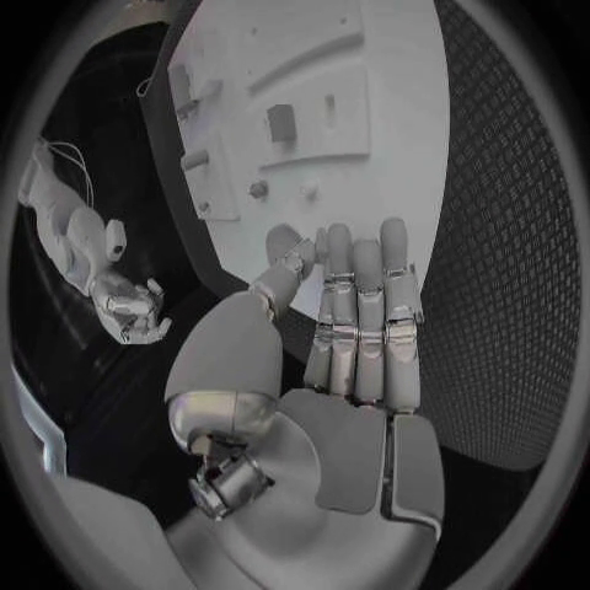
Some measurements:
viewer distance to the spot at pixel column 275, row 146: 12.7 cm.
distance the spot at pixel column 429, row 398 to the spot at pixel column 257, row 165: 30.2 cm.
the spot at pixel column 257, row 165 depth estimate: 15.0 cm.
depth diff the spot at pixel column 160, row 210 - the spot at pixel column 429, row 398: 54.2 cm.
measured depth of the spot at pixel column 226, row 226: 26.1 cm.
